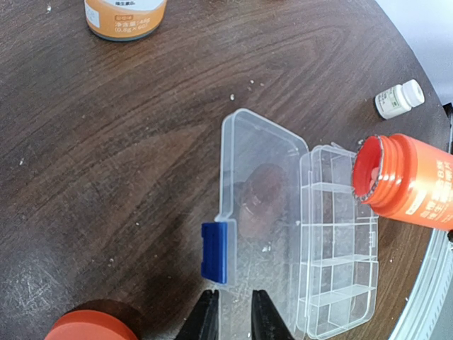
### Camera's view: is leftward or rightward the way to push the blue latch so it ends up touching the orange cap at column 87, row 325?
leftward

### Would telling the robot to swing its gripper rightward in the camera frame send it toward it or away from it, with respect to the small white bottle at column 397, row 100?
toward it

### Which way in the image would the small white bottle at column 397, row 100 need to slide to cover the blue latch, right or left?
left

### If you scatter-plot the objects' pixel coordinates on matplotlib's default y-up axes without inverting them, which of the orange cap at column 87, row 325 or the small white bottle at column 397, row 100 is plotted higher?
the orange cap

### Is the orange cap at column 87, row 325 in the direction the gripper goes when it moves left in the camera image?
yes

